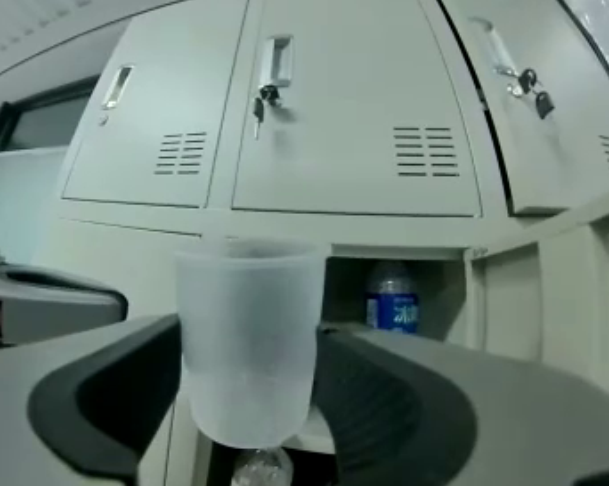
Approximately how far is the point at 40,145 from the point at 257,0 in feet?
7.383

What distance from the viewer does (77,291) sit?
139 mm

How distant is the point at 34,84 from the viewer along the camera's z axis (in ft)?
4.168

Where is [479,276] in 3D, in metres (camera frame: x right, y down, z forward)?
(0.166, 0.036, 0.245)

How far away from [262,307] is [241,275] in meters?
0.012

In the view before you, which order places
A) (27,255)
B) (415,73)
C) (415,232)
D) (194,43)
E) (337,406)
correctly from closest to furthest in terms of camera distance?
(337,406) → (415,232) → (415,73) → (194,43) → (27,255)

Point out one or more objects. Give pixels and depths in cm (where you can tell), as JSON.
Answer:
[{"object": "blue-labelled water bottle", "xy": [392, 305]}, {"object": "translucent plastic cup", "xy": [250, 333], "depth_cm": 8.4}]

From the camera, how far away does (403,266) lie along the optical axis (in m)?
0.346

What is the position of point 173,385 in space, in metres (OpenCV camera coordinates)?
(-0.046, 0.055, 0.089)

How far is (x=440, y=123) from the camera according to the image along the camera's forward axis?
10.89 inches

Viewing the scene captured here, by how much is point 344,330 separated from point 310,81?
310 mm

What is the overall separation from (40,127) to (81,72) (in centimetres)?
68.6

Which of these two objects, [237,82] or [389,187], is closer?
[389,187]

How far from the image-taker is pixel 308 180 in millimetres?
278

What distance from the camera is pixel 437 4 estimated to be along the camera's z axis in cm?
31.0

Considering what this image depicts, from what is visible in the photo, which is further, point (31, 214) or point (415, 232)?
point (31, 214)

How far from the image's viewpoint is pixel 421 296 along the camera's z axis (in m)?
0.368

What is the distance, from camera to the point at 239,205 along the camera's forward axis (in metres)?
0.279
